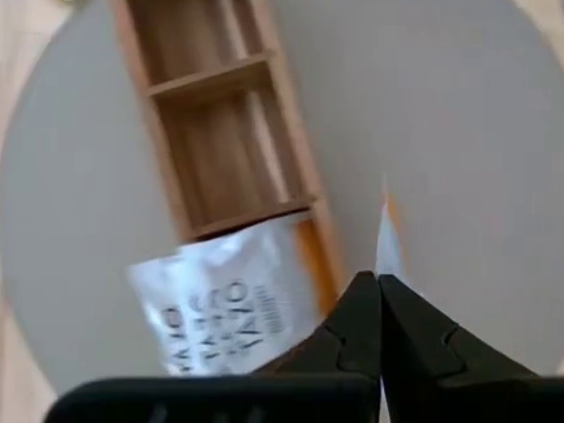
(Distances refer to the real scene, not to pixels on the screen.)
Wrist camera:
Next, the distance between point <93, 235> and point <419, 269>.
~206 mm

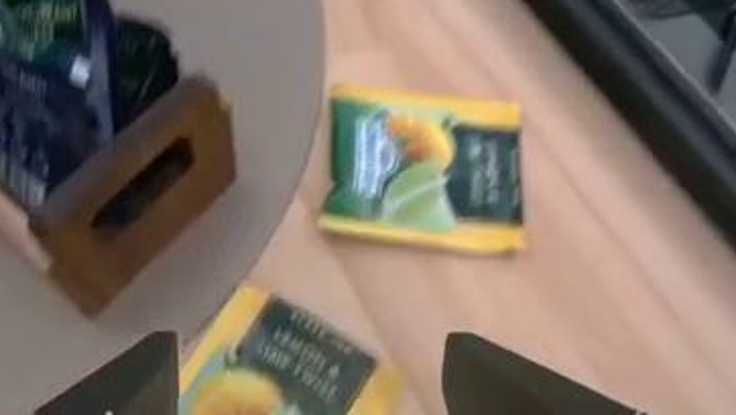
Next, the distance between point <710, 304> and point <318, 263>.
~141 mm

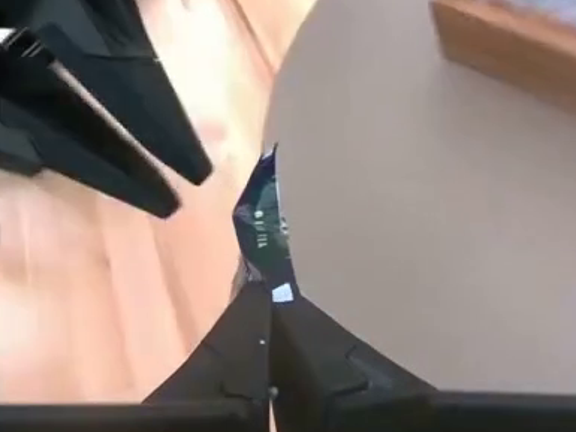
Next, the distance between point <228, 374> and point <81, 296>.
~347 mm

